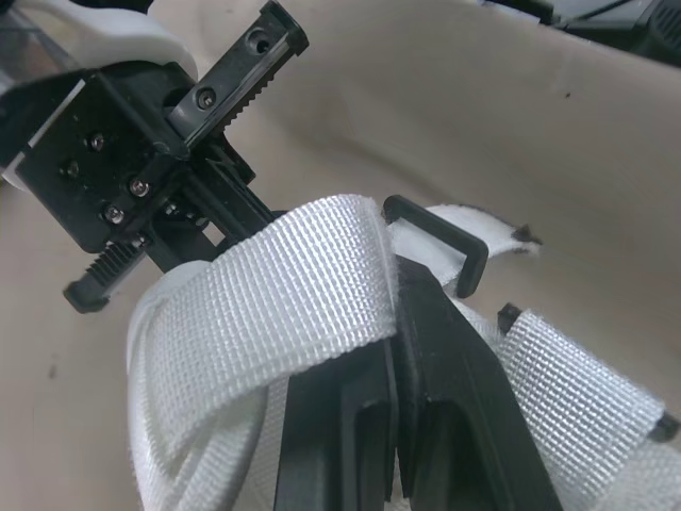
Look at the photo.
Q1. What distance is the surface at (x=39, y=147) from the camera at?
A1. 10.4 centimetres.

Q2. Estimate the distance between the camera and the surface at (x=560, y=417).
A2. 6.4 centimetres.

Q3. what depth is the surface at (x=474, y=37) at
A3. 18.6 centimetres.

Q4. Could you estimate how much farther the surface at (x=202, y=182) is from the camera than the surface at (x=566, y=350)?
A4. 4.8 centimetres.

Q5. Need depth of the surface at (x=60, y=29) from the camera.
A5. 9.2 centimetres.

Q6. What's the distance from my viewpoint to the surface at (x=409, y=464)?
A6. 6.5 centimetres.

